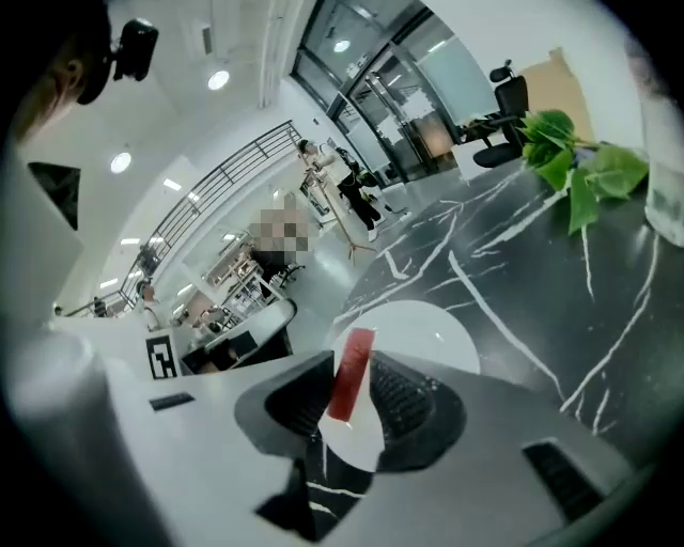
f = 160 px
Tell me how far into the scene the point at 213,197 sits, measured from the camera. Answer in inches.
140.7 inches
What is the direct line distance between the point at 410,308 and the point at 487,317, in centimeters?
7.9 centimeters
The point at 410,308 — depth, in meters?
0.172 meters
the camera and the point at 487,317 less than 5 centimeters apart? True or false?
false
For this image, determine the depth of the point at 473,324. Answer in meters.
0.117 meters
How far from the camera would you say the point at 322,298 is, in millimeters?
2182 millimeters
